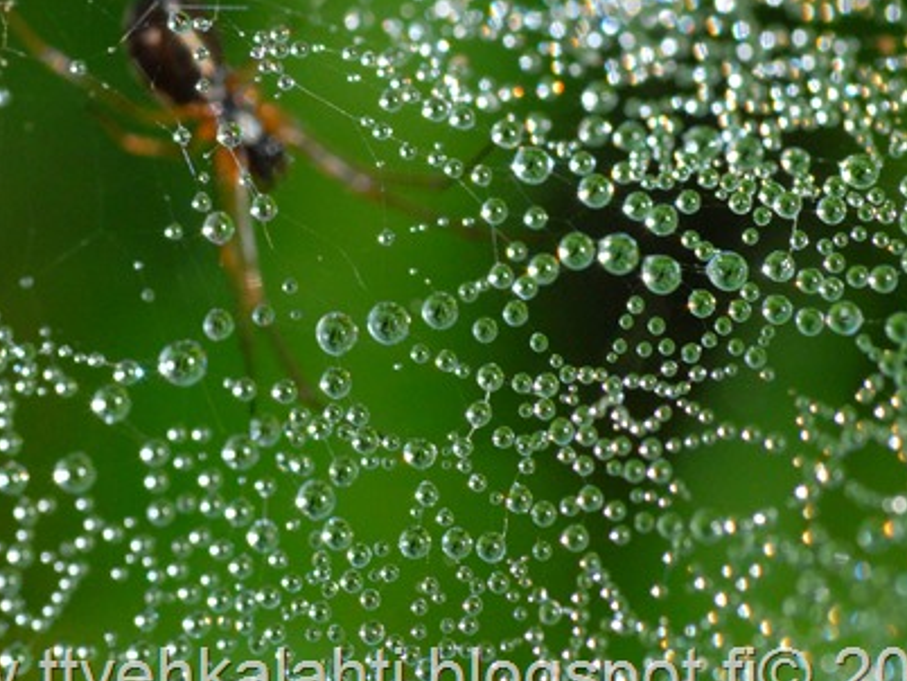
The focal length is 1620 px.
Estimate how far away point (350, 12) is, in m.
0.04
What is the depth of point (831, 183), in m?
0.03
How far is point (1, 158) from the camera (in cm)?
3.7
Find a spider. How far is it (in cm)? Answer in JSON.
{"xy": [217, 122], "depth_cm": 3.5}
